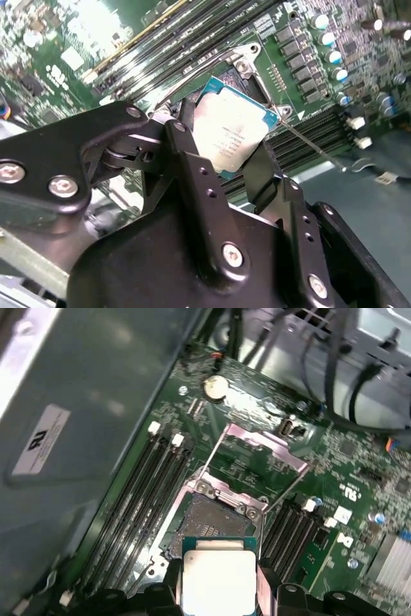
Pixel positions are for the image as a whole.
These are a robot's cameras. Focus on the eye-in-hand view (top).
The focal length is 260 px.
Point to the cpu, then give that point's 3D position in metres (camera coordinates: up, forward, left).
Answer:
(234, 125), at (0.015, 0.142, -0.017)

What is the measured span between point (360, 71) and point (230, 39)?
10.0 cm

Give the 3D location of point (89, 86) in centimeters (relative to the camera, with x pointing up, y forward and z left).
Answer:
(5.1, 19.9, 9.1)

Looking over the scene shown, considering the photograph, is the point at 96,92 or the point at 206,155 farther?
the point at 96,92

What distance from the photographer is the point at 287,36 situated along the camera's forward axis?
0.17 m

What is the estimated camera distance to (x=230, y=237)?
6.6 cm

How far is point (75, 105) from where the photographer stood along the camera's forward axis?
207 mm

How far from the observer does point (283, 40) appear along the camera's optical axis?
0.567 feet

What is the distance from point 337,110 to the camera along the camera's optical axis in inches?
7.75

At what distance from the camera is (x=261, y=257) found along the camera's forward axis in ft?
0.24

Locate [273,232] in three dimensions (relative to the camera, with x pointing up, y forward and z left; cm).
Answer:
(-2.8, 8.8, -2.4)

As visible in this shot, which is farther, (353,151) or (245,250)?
(353,151)

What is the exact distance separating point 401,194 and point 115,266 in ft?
0.63

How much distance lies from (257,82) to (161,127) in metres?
0.10

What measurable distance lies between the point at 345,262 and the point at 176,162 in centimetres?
7.3

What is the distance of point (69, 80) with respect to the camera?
0.645 ft

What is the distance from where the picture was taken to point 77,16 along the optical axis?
173 mm

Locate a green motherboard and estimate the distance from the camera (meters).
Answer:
(301, 15), 0.170 meters

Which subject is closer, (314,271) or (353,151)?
(314,271)
